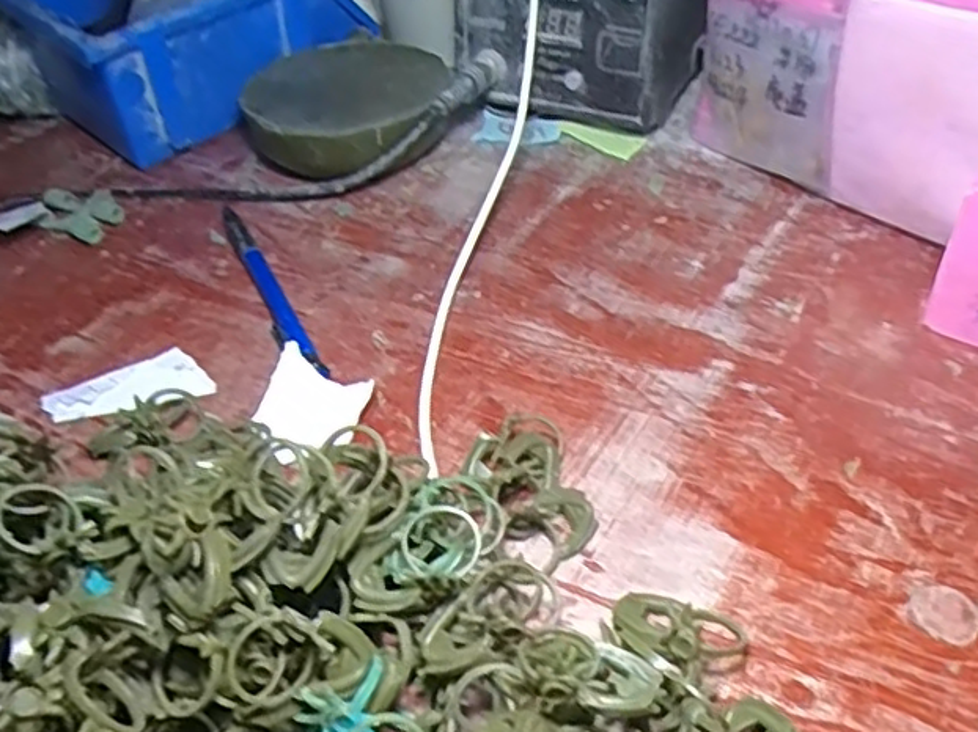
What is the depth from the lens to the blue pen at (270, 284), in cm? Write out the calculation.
Edges: (226, 206), (323, 376)
Actual span parallel to the image plane ≈ 8.8 cm
Span in the image = √((323 − 226)² + (376 − 206)²) = 196 px
Focal length ≈ 890 px
Depth = focal length × actual span ÷ span in the image = 890 × 8.8 ÷ 196 = 40.0 cm
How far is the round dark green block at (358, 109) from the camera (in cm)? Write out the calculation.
Edges: (249, 137), (451, 70)
Actual span parallel to the image plane ≈ 11.7 cm
Span in the image = √((451 − 249)² + (137 − 70)²) = 213 px
Depth = focal length × actual span ÷ span in the image = 890 × 11.7 ÷ 213 = 48.9 cm
